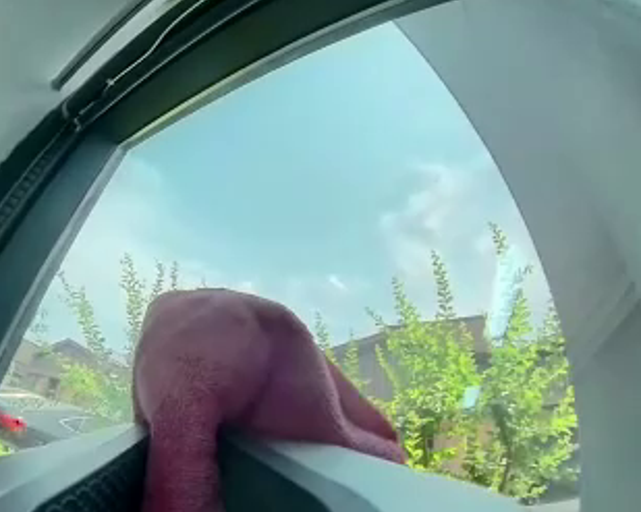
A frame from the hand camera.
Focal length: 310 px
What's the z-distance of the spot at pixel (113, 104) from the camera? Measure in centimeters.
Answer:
35.2 cm.
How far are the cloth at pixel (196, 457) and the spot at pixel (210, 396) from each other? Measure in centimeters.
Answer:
2.0 cm.
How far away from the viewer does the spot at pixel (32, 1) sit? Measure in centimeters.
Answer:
31.6 cm.
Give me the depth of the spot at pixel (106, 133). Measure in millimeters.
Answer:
399 mm.
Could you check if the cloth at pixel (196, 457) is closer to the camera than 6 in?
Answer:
Yes.
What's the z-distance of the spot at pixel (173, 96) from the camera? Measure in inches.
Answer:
14.8 in.
